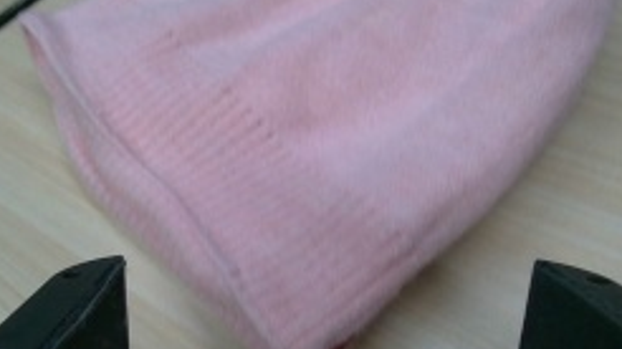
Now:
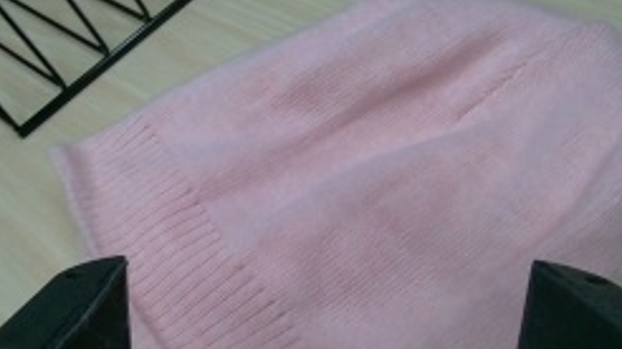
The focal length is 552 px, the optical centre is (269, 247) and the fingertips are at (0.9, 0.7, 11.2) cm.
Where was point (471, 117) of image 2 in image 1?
out of view
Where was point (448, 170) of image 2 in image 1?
out of view
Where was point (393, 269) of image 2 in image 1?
[379, 82]
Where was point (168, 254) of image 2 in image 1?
[151, 89]
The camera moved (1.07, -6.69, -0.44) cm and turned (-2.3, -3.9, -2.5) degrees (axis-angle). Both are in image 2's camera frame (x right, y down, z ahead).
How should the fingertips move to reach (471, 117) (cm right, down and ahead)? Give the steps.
Same point in image 1: out of view, so can't triangulate
Depth by eye: about 19.9 cm
Right of the camera = (x - centre x) * depth / focal length = (471 - 269) * 19.9 / 552 = 7.3 cm
Down from the camera = (y - centre y) * depth / focal length = (117 - 247) * 19.9 / 552 = -4.7 cm
From the fingertips = (right, down, depth) - fingertips = (7.3, -4.7, 19.9) - (0.9, 0.7, 11.2) = (6.4, -5.4, 8.7) cm
Between the fingers? no
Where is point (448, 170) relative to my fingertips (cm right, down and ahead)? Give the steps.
Same point in image 1: out of view, so can't triangulate
Depth by eye: about 19.0 cm
Right of the camera = (x - centre x) * depth / focal length = (448 - 269) * 19.0 / 552 = 6.2 cm
Down from the camera = (y - centre y) * depth / focal length = (170 - 247) * 19.0 / 552 = -2.7 cm
From the fingertips = (right, down, depth) - fingertips = (6.2, -2.7, 19.0) - (0.9, 0.7, 11.2) = (5.3, -3.4, 7.8) cm
Between the fingers? no
